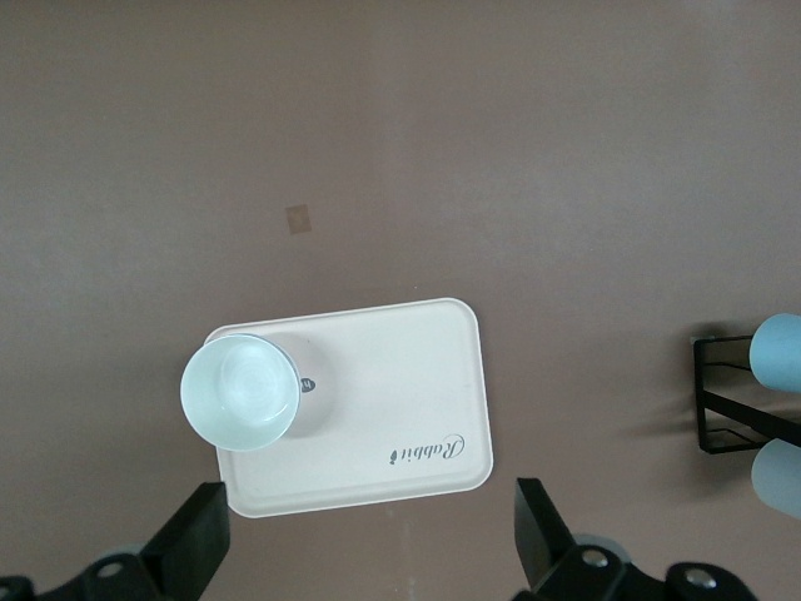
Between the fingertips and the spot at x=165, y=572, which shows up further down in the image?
The spot at x=165, y=572 is further down in the image.
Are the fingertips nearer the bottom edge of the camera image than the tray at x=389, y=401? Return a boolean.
True.
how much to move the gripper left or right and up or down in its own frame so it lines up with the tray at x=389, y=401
In the gripper's frame, pointing the fingers straight at the tray at x=389, y=401 calls for a shift of 7 mm left and 79 mm down.
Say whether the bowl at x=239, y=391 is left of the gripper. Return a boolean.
True
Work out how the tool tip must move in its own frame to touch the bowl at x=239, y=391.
The hand-frame displacement from the fingertips to the bowl at x=239, y=391 is 171 mm left, 63 mm down and 362 mm forward.
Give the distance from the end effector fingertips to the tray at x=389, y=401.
From the fingertips, the distance to the tray comes to 387 mm.
